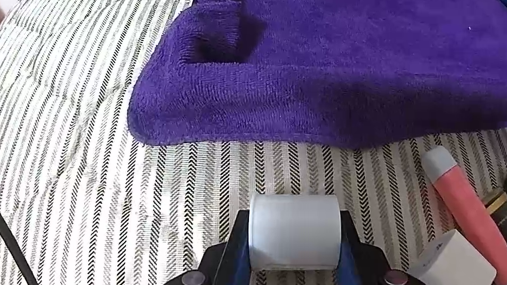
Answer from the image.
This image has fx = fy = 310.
Input: Would turning the camera right reduce the error in centring the purple cloth at <399, 42>?
A) no B) yes
Output: B)
Input: Is a small rightward camera yaw a good way to centre the purple cloth at <399, 42>?
A) yes B) no
Output: A)
